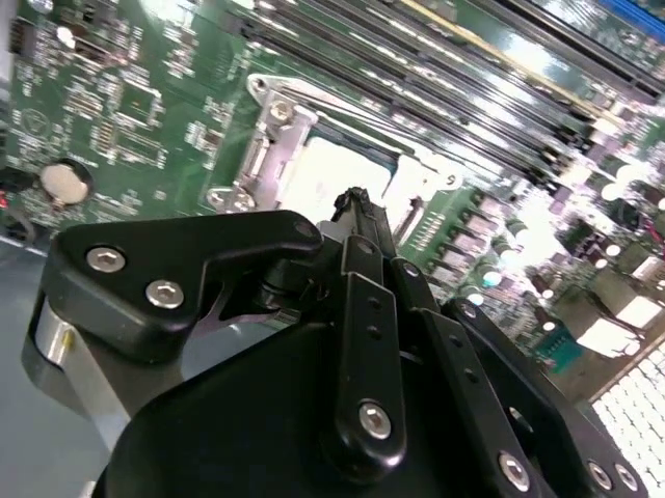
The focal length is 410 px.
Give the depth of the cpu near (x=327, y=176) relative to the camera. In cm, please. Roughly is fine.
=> 18
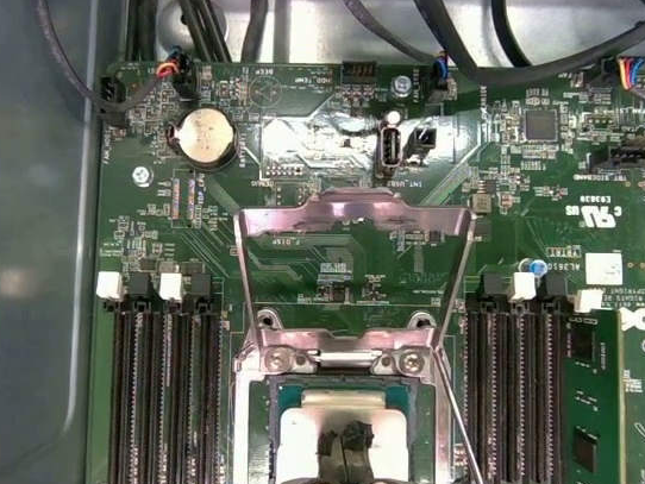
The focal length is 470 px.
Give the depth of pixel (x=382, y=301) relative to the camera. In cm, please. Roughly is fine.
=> 17
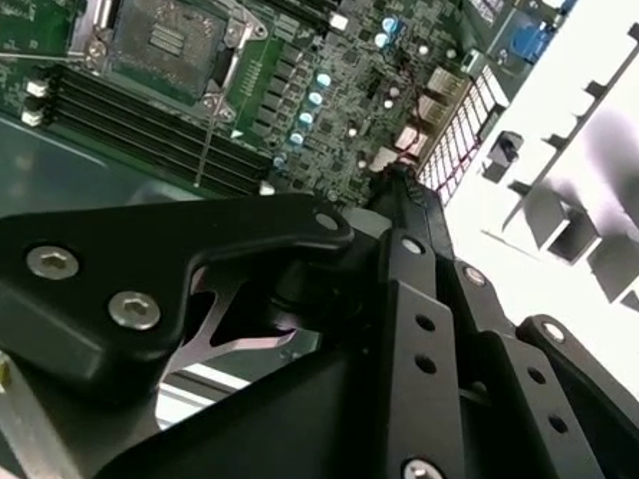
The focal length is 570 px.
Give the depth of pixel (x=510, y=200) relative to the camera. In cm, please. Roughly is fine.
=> 39
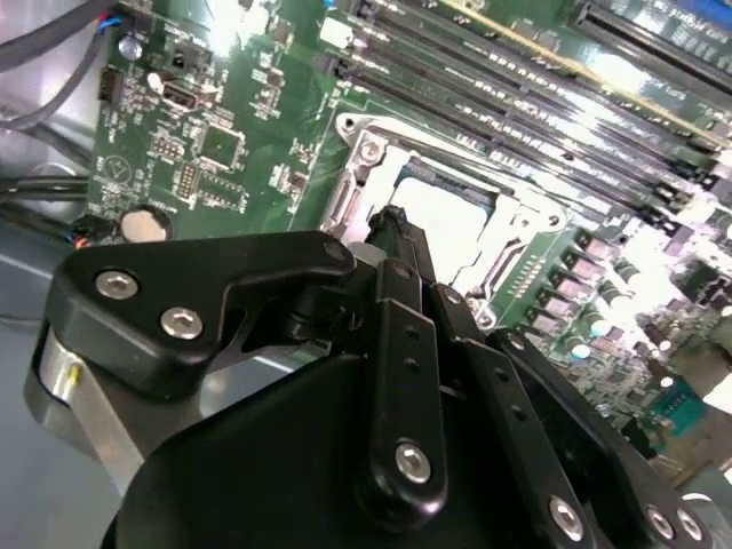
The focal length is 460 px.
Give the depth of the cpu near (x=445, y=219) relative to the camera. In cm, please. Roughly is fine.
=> 19
